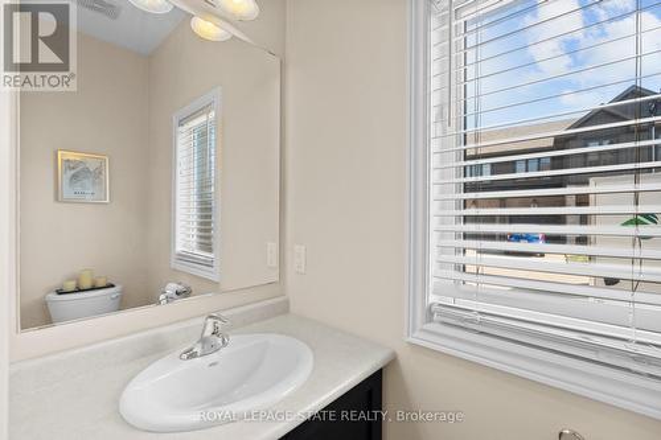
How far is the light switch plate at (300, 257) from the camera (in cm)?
142.6
